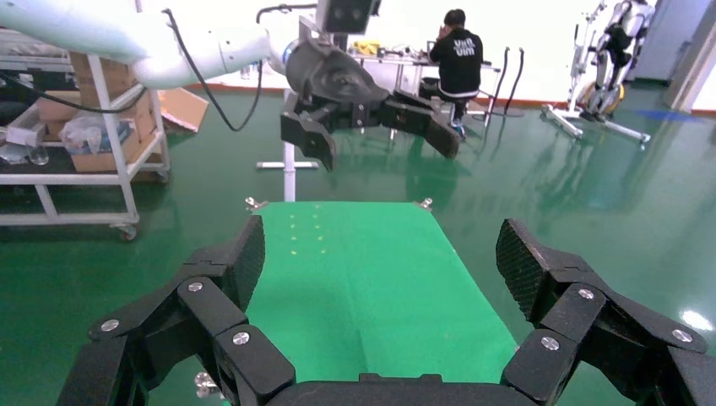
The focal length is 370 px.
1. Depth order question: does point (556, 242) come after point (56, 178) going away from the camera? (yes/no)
yes
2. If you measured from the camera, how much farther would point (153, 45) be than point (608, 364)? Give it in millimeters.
441 mm
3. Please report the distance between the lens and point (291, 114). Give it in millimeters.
301 mm
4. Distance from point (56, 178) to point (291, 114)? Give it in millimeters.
2065 mm
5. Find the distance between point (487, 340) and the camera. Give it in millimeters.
758 mm
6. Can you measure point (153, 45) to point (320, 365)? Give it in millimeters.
604 mm
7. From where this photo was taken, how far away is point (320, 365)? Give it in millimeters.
692 mm
